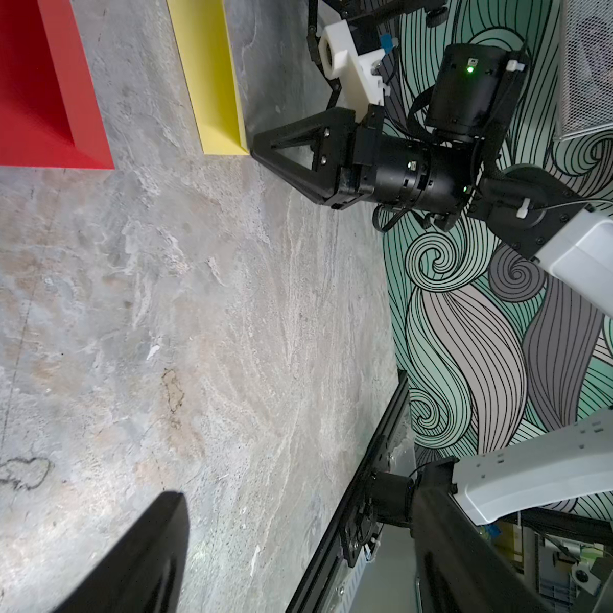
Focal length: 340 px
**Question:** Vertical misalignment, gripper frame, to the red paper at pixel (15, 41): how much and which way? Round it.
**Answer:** up by 12 centimeters

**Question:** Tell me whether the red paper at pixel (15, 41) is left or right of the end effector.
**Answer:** left

